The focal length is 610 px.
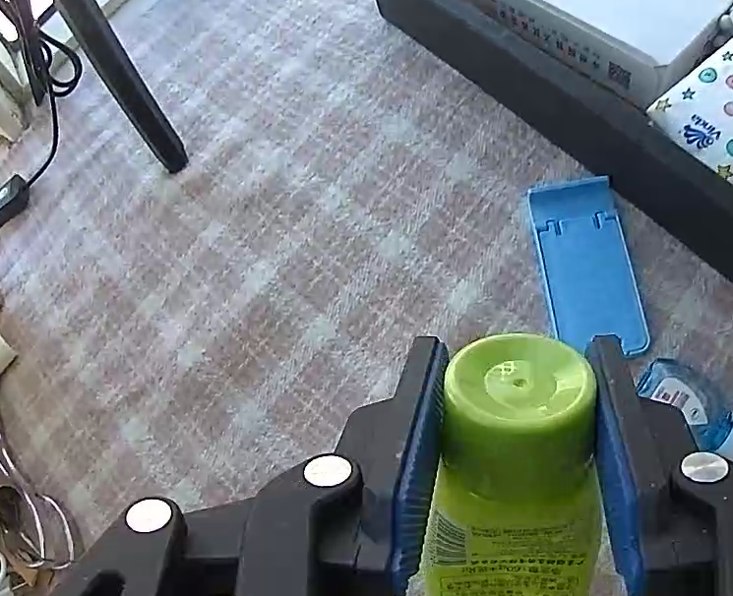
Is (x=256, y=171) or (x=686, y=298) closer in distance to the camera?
(x=686, y=298)

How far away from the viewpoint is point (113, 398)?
0.890 feet

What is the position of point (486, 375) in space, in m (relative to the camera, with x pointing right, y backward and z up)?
(0.021, -0.104, -0.014)

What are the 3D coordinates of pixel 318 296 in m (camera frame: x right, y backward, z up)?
(-0.021, -0.259, 0.000)

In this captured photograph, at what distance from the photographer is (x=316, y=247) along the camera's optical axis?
0.882ft

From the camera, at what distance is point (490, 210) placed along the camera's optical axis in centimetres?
25.1

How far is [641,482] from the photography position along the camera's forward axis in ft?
0.244

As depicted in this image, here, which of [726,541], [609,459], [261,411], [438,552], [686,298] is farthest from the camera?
[261,411]

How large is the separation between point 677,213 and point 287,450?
0.180 m

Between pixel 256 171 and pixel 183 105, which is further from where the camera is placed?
pixel 183 105

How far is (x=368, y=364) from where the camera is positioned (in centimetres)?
24.2

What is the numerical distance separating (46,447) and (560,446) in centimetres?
27.1

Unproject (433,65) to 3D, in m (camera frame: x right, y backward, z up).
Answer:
(0.031, -0.289, 0.117)

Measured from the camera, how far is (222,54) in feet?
1.103

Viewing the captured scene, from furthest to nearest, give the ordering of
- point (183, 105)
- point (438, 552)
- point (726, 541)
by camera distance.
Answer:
point (183, 105), point (438, 552), point (726, 541)

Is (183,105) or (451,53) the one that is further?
(183,105)

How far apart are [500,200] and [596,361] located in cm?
15.5

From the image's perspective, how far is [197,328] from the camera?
0.268 m

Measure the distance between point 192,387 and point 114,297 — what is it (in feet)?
0.230

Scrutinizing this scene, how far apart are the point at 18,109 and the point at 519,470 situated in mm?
416

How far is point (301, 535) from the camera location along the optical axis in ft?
0.235

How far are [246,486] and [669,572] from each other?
0.200 meters

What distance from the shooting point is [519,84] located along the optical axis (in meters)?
0.236
